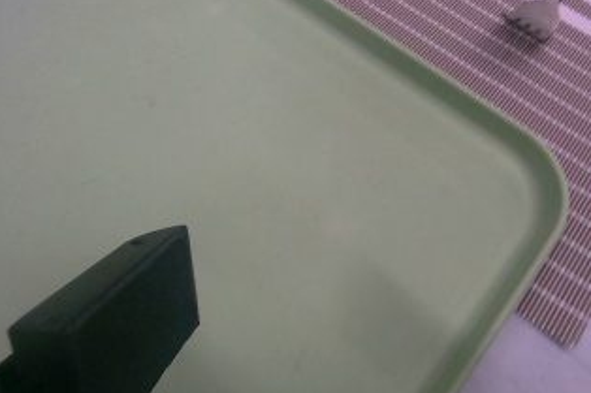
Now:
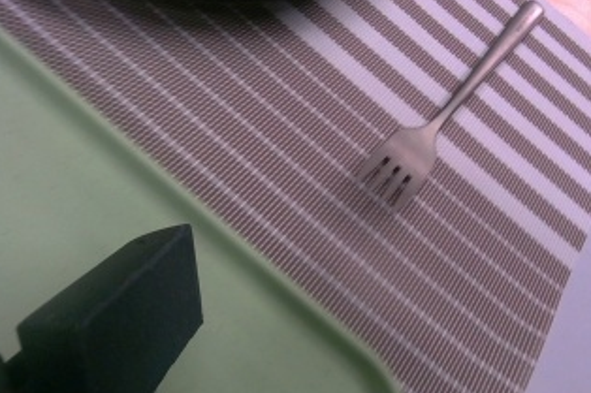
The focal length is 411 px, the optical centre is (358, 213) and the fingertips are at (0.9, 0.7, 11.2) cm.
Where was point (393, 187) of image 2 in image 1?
[526, 41]
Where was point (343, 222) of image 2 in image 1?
[489, 65]
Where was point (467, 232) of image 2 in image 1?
out of view
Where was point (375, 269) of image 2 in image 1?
[518, 96]
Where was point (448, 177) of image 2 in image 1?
[572, 34]
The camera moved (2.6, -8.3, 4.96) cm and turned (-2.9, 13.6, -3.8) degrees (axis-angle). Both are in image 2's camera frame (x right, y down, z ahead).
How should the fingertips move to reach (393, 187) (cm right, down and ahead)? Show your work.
Same point in image 1: (526, 41)
Lens distortion: small
Corrected for the turn = (526, 41) rotated by (2.9, -13.6, 3.8) degrees = (434, 37)
Parallax in y = 37 - 187 = -150 px
Pixels from centre = 37 - 213 = -176 px
Depth = (focal length * move down - pixels from centre * move ahead) / parallax = (411 * (-8.3) - (-176) * 4.96) / (-150) = (-3411.3 - (-872.96)) / (-150) = -2538.34 / (-150) = 16.9 cm
Right of the camera = (x - centre x) * depth / focal length = (393 - 358) * 16.9 / 411 = 1.4 cm
Down from the camera = (y - centre y) * depth / focal length = (187 - 213) * 16.9 / 411 = -1.1 cm
From the fingertips = (right, down, depth) - fingertips = (1.4, -1.1, 16.9) - (0.9, 0.7, 11.2) = (0.5, -1.8, 5.7) cm
Between the fingers? no
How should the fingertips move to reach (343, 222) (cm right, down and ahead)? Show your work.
Same point in image 1: (489, 65)
Lens distortion: small
Corrected for the turn = (489, 65) rotated by (2.9, -13.6, 3.8) degrees = (399, 54)
Parallax in y = 54 - 222 = -168 px
Pixels from centre = 54 - 213 = -159 px
Depth = (focal length * move down - pixels from centre * move ahead) / parallax = (411 * (-8.3) - (-159) * 4.96) / (-168) = (-3411.3 - (-788.64)) / (-168) = -2622.66 / (-168) = 15.6 cm
Right of the camera = (x - centre x) * depth / focal length = (343 - 358) * 15.6 / 411 = -0.6 cm
Down from the camera = (y - centre y) * depth / focal length = (222 - 213) * 15.6 / 411 = 0.3 cm
From the fingertips = (right, down, depth) - fingertips = (-0.6, 0.3, 15.6) - (0.9, 0.7, 11.2) = (-1.5, -0.4, 4.4) cm
Between the fingers? no
